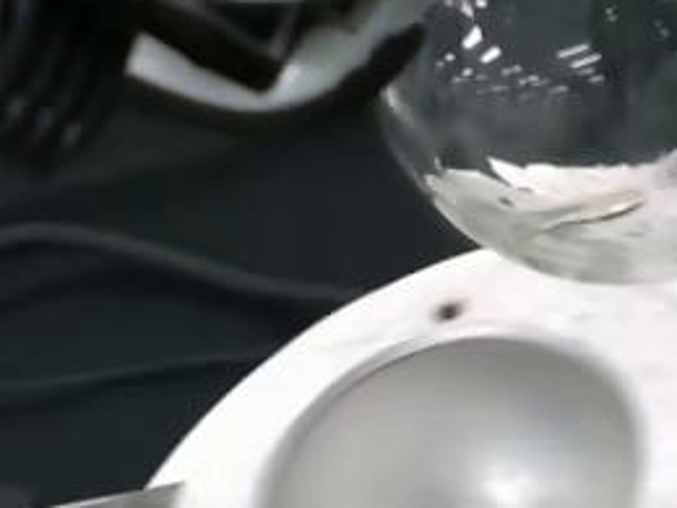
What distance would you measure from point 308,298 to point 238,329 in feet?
0.07

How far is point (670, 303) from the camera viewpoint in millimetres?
207

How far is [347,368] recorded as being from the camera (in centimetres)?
22.7

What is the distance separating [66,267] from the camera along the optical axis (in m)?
0.47

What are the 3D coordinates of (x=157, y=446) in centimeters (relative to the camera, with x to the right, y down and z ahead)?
(-4.6, 4.9, 40.0)

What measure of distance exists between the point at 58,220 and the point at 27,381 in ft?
0.23

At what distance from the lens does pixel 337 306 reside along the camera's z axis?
41.3cm

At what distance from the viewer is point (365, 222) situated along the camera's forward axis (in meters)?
0.43

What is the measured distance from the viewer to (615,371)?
20.2 centimetres

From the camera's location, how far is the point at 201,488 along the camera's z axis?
8.59 inches

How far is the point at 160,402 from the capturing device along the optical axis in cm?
41.3

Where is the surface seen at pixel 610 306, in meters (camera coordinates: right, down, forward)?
(0.036, 0.007, 0.211)

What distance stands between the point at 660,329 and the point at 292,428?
5.3 centimetres

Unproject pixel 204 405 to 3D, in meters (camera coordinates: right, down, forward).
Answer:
(-0.034, 0.039, 0.406)

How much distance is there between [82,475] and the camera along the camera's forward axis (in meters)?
0.40
